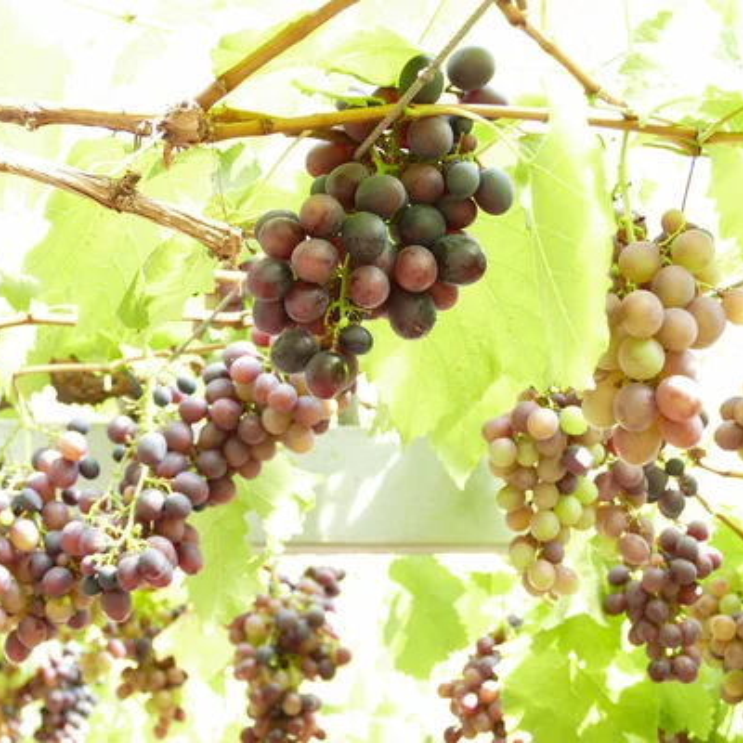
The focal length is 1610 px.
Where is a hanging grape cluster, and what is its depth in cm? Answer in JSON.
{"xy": [130, 521], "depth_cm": 97.3}
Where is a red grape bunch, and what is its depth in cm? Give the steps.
Pixel: (379, 225)
Endpoints: (290, 370), (491, 58)
Apparent span = sqrt((491 - 290)**2 + (370 - 58)**2) = 371 px
Actual span ~ 16.6 cm
Distance from the camera = focal length * actual span / apparent span = 1610 * 16.6 / 371 = 72.0 cm
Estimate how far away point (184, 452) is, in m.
1.020
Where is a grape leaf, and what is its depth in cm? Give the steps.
Pixel: (513, 303)
Endpoints: (435, 444), (599, 147)
Apparent span = sqrt((599 - 435)**2 + (444 - 147)**2) = 339 px
Actual span ~ 17.2 cm
Distance from the camera = focal length * actual span / apparent span = 1610 * 17.2 / 339 = 81.7 cm
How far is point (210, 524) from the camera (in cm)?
117.1
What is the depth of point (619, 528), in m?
1.021
